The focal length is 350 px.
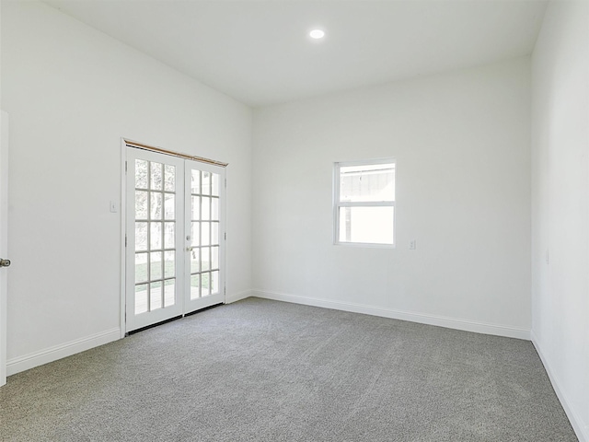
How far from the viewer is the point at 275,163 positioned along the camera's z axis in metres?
5.47

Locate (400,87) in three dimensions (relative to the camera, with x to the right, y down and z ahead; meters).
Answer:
(1.38, -1.74, 4.50)

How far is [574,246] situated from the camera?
214cm

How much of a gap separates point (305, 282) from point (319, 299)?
343 mm

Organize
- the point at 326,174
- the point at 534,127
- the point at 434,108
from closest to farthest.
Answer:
the point at 534,127, the point at 434,108, the point at 326,174

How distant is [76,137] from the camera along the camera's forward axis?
3266 mm

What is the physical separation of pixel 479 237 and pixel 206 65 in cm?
379

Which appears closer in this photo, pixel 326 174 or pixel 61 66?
pixel 61 66

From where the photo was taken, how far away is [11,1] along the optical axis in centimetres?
281

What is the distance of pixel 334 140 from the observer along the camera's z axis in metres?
4.97

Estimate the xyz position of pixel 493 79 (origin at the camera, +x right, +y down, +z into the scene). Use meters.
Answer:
(2.27, -1.61, 3.95)

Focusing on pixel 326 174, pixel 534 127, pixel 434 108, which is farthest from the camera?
pixel 326 174

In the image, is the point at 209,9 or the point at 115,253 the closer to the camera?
the point at 209,9

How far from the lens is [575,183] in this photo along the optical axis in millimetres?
2143

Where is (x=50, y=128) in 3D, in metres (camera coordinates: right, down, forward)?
(-2.15, -0.81, 3.06)

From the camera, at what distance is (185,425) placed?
2.14 metres

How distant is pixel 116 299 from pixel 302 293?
101 inches

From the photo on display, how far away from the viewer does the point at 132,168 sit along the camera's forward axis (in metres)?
3.79

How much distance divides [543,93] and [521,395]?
2.58m

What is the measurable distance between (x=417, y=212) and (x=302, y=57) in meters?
2.31

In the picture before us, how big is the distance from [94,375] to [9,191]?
5.31 feet

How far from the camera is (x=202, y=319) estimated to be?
4.39 meters
